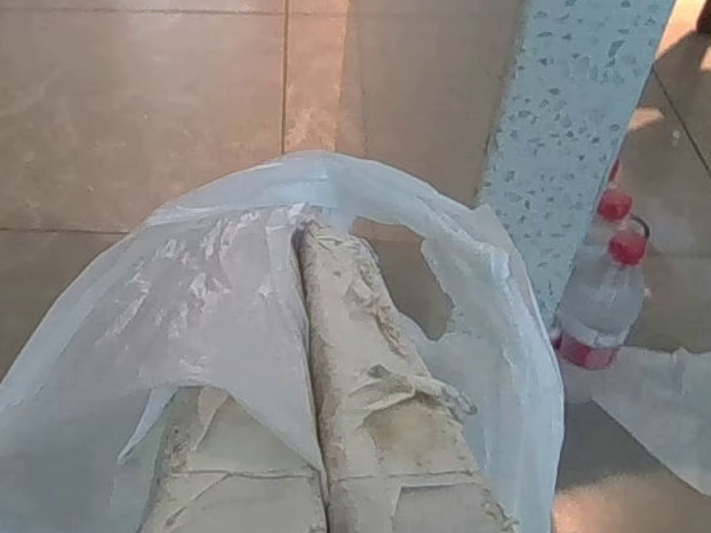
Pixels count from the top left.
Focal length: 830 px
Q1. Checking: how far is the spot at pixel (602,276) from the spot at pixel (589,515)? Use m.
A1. Estimated: 0.233 m.

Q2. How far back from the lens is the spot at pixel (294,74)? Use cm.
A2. Maybe 137.2 cm.

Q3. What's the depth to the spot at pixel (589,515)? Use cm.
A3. Roughly 84.1 cm.

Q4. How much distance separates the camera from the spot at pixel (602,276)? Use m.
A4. I'd estimate 0.854 m.

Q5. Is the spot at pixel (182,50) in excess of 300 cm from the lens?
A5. No

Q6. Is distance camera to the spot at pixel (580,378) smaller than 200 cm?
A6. Yes

